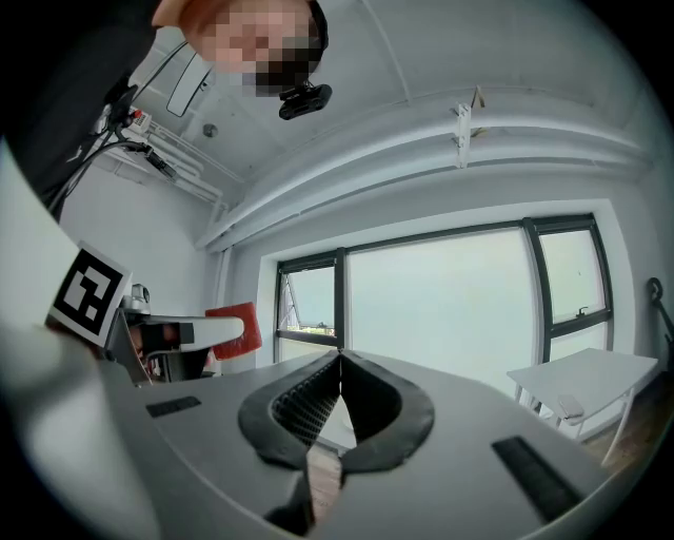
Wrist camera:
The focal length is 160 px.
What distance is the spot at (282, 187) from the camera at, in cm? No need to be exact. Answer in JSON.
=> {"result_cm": 94}
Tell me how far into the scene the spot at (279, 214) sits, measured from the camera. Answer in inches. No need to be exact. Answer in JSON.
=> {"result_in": 48}
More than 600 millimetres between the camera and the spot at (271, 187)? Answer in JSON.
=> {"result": true}
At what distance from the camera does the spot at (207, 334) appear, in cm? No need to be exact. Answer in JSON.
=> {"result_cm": 12}
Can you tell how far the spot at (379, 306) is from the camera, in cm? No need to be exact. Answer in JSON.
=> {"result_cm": 131}
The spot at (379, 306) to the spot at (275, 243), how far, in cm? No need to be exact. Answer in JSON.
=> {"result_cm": 121}
